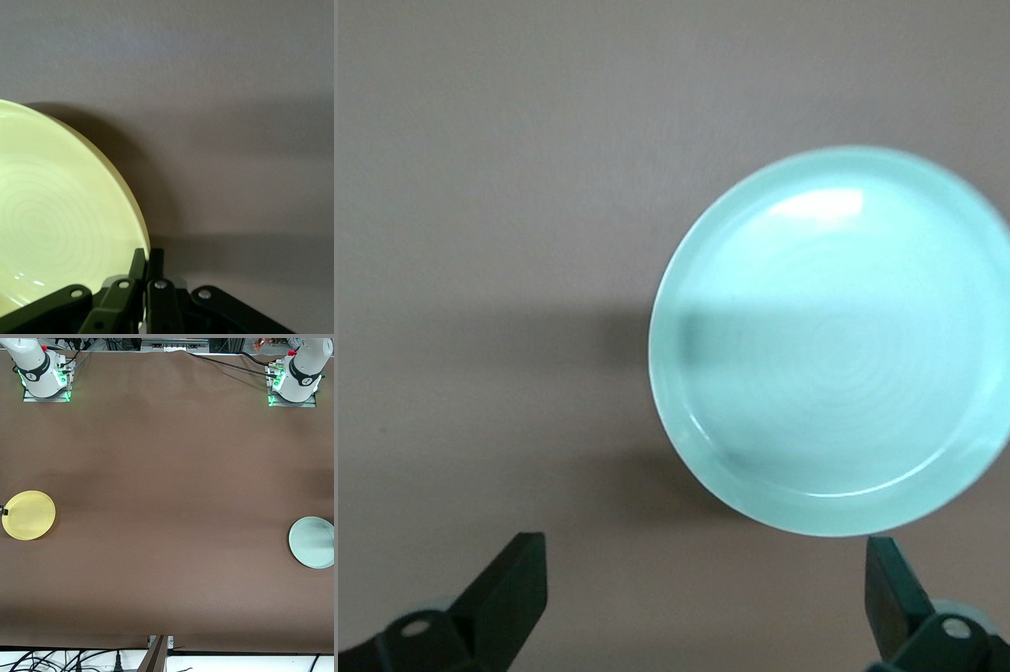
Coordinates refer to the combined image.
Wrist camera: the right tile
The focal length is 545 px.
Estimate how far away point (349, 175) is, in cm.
24.5
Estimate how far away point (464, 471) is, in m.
0.272
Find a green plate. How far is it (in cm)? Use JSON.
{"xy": [844, 339], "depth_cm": 27.5}
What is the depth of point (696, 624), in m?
0.296
